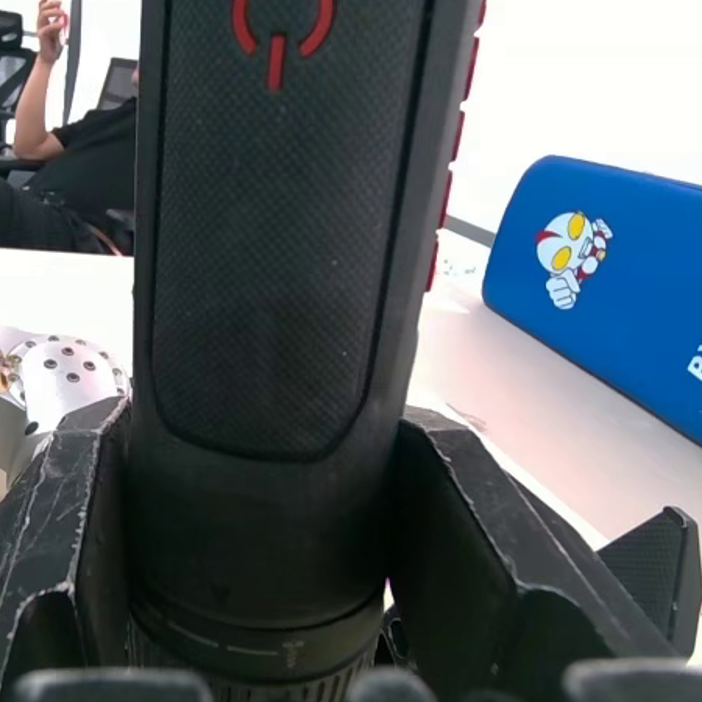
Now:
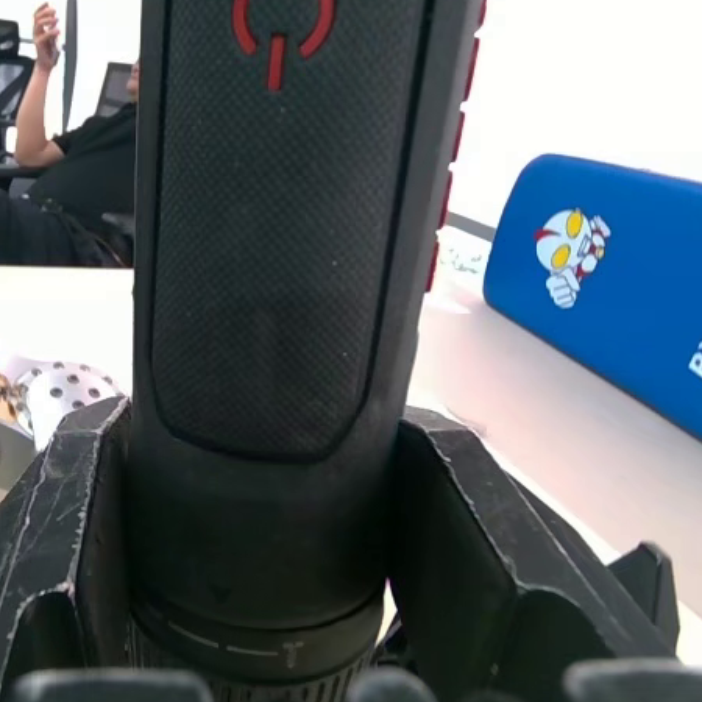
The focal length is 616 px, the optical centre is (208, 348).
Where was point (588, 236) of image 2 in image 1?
[590, 238]
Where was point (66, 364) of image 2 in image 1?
[61, 337]
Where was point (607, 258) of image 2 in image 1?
[608, 260]
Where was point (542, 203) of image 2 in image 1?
[544, 205]
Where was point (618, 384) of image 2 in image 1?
[616, 386]
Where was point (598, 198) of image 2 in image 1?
[600, 201]
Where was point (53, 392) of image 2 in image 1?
[47, 363]
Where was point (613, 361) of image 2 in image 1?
[612, 363]
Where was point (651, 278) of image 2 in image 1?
[652, 280]
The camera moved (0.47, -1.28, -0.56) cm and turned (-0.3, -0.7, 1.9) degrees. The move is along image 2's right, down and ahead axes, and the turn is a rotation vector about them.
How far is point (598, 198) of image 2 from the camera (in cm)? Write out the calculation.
Same point in image 1: (600, 201)
Lens distortion: small
Corrected for the turn = (600, 201) rotated by (0.3, 0.7, -1.9) degrees = (606, 183)
Shift in y = 183 − 198 = -15 px
Pixels from centre = 183 − 348 = -165 px
Depth = (focal length × move down − pixels from centre × move ahead) ÷ shift = (616 × (-1.28) − (-165) × (-0.56)) ÷ (-15) = (-788.48 − 92.4) ÷ (-15) = -880.88 ÷ (-15) = 58.7 cm
